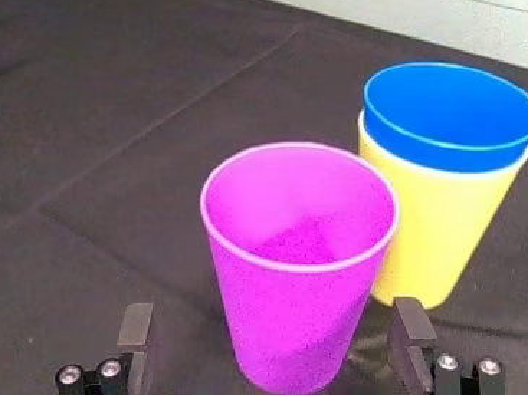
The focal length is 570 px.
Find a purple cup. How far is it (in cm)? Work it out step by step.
Position in the image: (299, 216)
Endpoints: (283, 143), (337, 371)
Size in the image = √((337 - 283)² + (371 - 143)²) = 234 px
True size ≈ 8.9 cm
Depth = focal length · true size / size in the image = 570 · 8.9 / 234 = 21.7 cm
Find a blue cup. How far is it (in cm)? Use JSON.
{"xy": [453, 118], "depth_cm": 24.1}
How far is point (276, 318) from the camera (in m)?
0.18
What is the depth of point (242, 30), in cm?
49.4
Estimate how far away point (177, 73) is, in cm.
43.0
